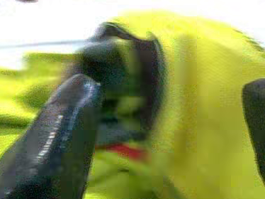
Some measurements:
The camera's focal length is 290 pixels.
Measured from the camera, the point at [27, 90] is 26.1 cm away.
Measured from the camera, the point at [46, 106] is 7.6 cm away.
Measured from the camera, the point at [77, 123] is 7.2 cm away.
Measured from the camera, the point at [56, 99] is 7.8 cm away.
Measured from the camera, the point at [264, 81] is 9.3 cm away.
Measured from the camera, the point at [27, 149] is 6.5 cm away.
